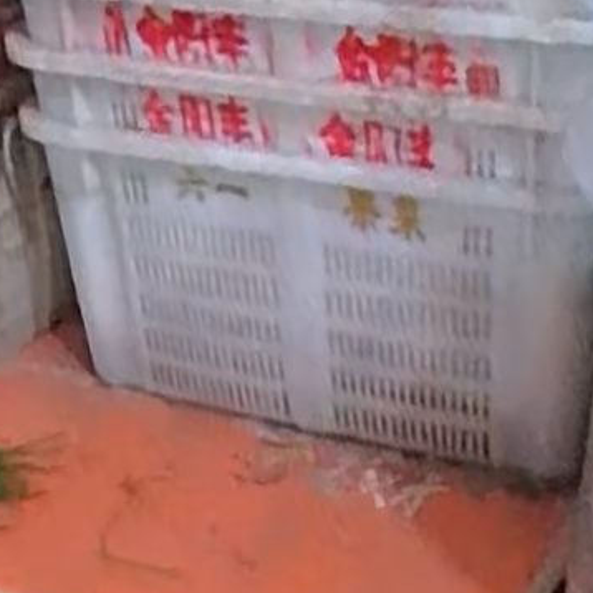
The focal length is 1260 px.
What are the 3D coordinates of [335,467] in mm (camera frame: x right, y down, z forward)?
(42, 181, 1348)

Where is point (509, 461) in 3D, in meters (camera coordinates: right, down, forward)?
(0.216, 0.167, 1.284)

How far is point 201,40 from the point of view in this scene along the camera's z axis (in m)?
1.193

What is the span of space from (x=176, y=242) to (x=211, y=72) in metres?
0.192

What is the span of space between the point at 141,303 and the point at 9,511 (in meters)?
0.258

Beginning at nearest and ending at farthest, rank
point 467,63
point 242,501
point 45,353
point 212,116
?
point 467,63
point 212,116
point 242,501
point 45,353

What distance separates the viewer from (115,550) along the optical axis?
4.209 feet

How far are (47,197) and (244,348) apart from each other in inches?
10.89

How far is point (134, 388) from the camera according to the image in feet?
4.842

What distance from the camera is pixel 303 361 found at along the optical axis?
1333mm

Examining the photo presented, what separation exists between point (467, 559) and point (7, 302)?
622 millimetres

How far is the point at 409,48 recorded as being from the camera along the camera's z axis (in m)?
1.095

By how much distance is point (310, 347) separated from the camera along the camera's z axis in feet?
4.315

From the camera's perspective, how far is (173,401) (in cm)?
144.2

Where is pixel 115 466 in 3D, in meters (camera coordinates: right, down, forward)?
(-0.192, 0.180, 1.368)

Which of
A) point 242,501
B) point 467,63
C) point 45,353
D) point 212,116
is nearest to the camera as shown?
point 467,63

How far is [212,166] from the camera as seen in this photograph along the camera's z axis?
1235 mm

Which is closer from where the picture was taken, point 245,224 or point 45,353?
point 245,224

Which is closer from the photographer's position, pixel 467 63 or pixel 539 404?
pixel 467 63

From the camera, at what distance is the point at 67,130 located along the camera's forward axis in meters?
1.269

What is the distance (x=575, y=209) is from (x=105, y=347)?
61.5 cm

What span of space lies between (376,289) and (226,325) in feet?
0.666

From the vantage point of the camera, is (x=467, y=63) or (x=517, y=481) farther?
(x=517, y=481)
